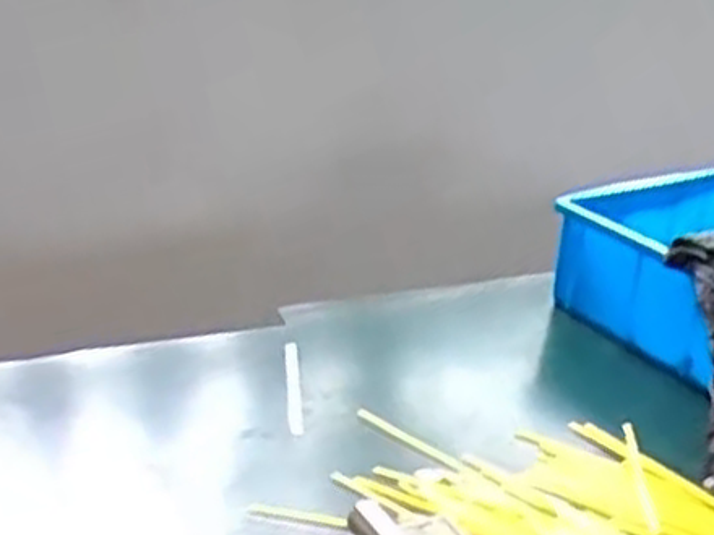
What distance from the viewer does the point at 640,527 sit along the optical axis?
2.149ft

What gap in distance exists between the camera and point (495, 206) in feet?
5.42

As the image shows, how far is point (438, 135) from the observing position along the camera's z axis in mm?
1581

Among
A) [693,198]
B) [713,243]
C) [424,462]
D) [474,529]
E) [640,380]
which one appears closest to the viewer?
[474,529]

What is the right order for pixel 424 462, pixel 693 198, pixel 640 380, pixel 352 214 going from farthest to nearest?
1. pixel 352 214
2. pixel 693 198
3. pixel 640 380
4. pixel 424 462

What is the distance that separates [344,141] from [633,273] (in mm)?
752

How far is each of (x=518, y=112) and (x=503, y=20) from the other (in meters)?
0.15

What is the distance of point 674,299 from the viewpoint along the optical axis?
2.615 feet

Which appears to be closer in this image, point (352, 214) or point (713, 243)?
point (713, 243)

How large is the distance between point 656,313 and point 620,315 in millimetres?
37

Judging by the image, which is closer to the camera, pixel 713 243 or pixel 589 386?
pixel 713 243

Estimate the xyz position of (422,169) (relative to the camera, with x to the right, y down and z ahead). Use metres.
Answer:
(0.090, -0.137, 1.602)

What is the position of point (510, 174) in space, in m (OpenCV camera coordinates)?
(0.216, -0.133, 1.639)

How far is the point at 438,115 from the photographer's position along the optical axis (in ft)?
5.12

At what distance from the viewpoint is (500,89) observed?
5.067ft

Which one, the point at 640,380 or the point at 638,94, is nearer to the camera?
the point at 640,380

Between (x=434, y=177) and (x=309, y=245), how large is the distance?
0.20 m

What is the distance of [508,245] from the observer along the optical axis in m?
1.68

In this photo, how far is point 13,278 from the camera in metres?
1.37

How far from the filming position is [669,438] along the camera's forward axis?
825 millimetres

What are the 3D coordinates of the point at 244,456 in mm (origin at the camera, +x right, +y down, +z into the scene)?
(-68, 113, 687)

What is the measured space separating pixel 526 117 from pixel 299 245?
1.197ft

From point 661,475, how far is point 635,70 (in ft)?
3.38
